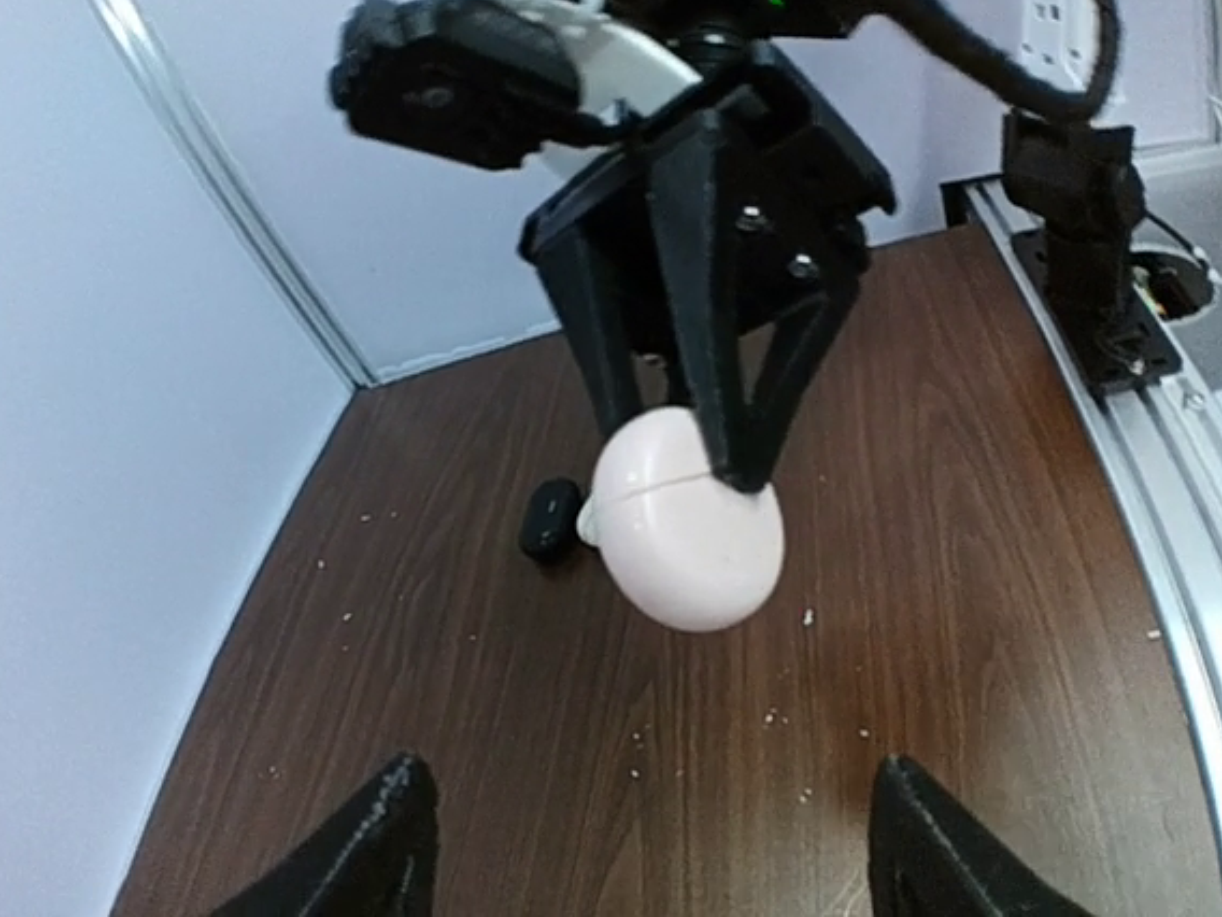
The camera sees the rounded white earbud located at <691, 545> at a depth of 141 millimeters.
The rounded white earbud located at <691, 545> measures 30 millimeters across.
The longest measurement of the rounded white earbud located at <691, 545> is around 46 millimeters.
